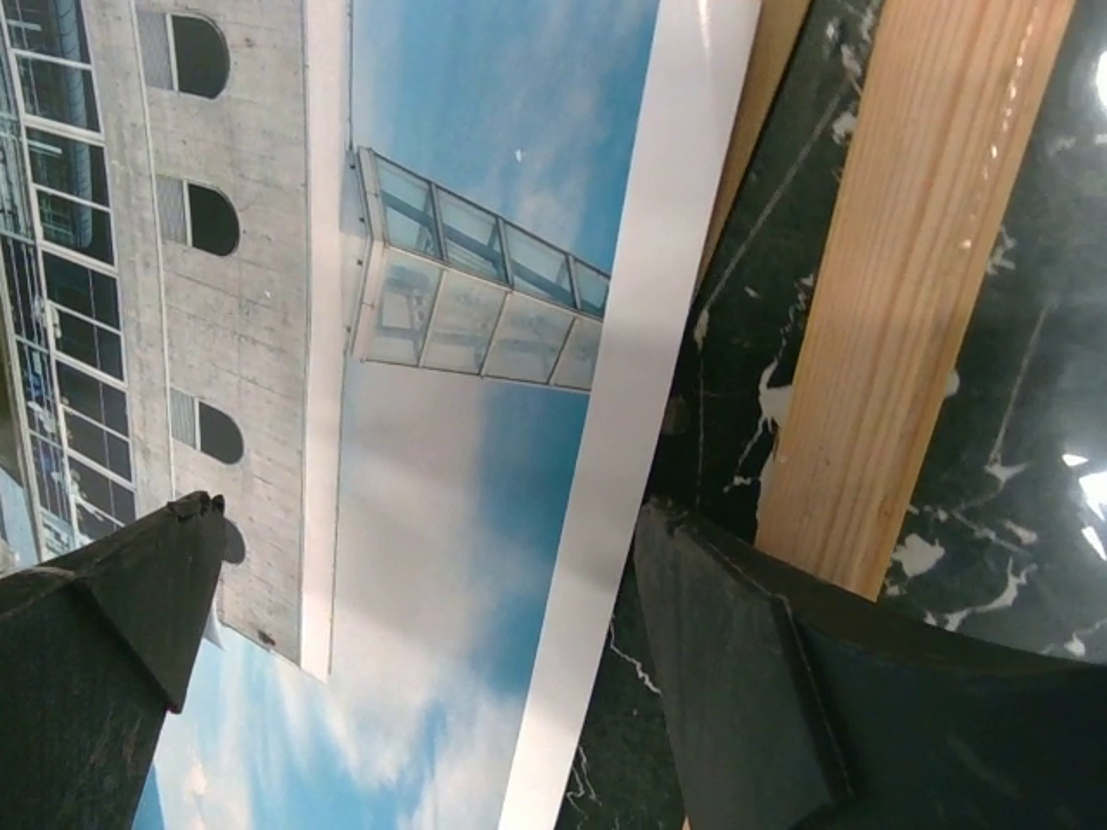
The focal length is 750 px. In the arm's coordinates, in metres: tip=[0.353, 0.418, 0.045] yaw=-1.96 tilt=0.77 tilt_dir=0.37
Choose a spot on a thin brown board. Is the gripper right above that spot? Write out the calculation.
Thin brown board: pixel (964, 56)
Where the gripper would land: (486, 470)
Offset right in the picture ≈ 0.076 m
Offset up in the picture ≈ 0.080 m
Picture right, in the arm's axes = (cos(yaw), sin(yaw)) = (cos(-1.96), sin(-1.96)) = (-0.379, -0.925)
Picture up, in the arm's axes = (-sin(yaw), cos(yaw)) = (0.925, -0.379)
Move = offset right * picture right + offset up * picture up = 0.076 * (-0.379, -0.925) + 0.080 * (0.925, -0.379) = (0.045, -0.101) m
Goal = tip + move = (0.353, 0.418) + (0.045, -0.101) = (0.398, 0.317) m
Length of the move = sqrt(0.045^2 + (-0.101)^2) = 0.111 m
Lined up (within 0.02 m)? 0.111 >= 0.02, so no
